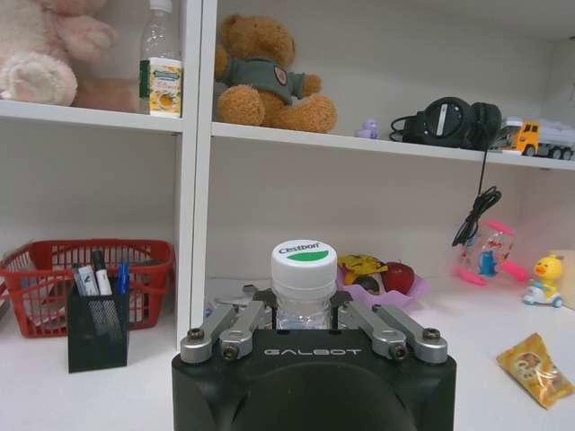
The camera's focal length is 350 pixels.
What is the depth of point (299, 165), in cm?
79.2
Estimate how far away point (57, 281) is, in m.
0.505
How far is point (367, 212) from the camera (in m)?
0.876
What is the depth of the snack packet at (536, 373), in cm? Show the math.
Actual span ≈ 6.2 cm
Edges: (519, 385), (554, 361)
Apparent span = √((554 − 519)² + (385 − 361)²) = 42 px
Distance from the camera = focal length × actual span / apparent span = 350 × 6.2 / 42 = 51.7 cm
